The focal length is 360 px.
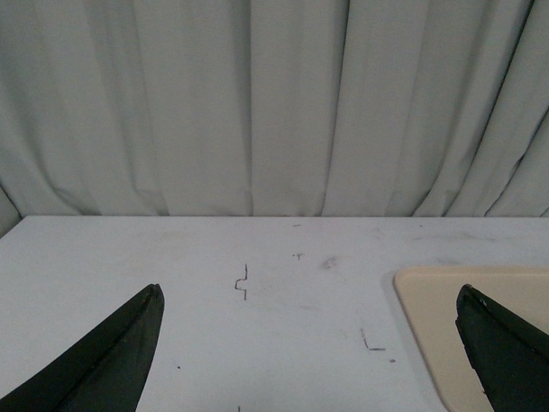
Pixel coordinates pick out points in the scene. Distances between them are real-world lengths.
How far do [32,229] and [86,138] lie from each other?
0.207 metres

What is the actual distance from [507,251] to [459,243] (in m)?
0.069

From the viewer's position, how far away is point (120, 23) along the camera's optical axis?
1.456ft

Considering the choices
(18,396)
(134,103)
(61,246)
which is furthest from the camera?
(61,246)

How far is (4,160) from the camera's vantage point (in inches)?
21.51

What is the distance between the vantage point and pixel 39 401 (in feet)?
0.194

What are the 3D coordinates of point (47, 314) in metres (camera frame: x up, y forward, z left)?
(-0.132, 0.430, 0.278)

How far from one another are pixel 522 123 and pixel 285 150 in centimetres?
33.9

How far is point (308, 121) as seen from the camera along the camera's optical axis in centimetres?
50.6

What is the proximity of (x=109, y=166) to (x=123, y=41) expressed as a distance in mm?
185

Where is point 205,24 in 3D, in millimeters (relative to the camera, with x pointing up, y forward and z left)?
(221, 439, 85)

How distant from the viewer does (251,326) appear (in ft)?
1.371

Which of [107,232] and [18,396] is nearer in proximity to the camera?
[18,396]

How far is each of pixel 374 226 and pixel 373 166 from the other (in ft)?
0.363

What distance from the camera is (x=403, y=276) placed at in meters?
0.492

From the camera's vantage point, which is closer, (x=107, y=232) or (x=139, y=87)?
(x=139, y=87)

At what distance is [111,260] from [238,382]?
280 millimetres

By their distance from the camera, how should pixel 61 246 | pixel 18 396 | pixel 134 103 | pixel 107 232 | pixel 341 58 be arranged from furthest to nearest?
pixel 107 232 → pixel 61 246 → pixel 134 103 → pixel 341 58 → pixel 18 396

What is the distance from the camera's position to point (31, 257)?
526mm

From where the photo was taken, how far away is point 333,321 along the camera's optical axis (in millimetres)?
426

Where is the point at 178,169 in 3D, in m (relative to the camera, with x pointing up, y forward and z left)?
(0.057, 0.552, 0.147)

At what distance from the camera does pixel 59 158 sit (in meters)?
0.552

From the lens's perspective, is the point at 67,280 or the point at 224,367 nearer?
the point at 224,367
